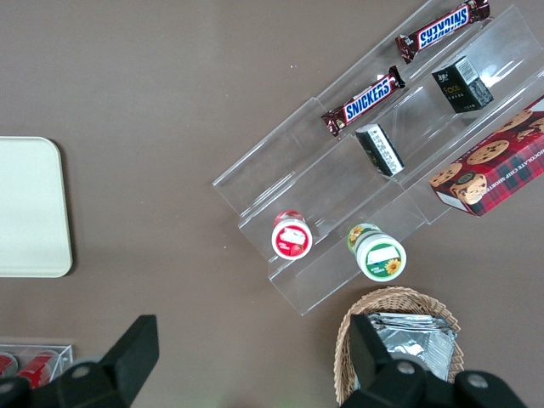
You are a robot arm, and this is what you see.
[request] dist pixel x=256, y=218 to pixel x=250, y=389?
A: 35.6 cm
B: 78.2 cm
C: 16.2 cm
D: 171.9 cm
[reply] A
[request] In this picture, how far from the camera is pixel x=250, y=389?
A: 67.3 cm
B: 125.2 cm
[reply] A
[request] Can you tell how far pixel x=256, y=218 is from the camera?
A: 32.8 cm
B: 58.7 cm
[reply] B
[request] If I'm looking through this camera, how far away is pixel x=328, y=265?
A: 87.6 cm
B: 58.2 cm
C: 25.8 cm
D: 38.7 cm
[reply] B
[request] Determine whether pixel x=436, y=301 is positioned at a distance of less than 100 cm from the camera.
A: No
B: Yes
[reply] B
[request] Has pixel x=139, y=204 got more than 100 cm of space between it and the camera?
A: No
B: Yes
[reply] A
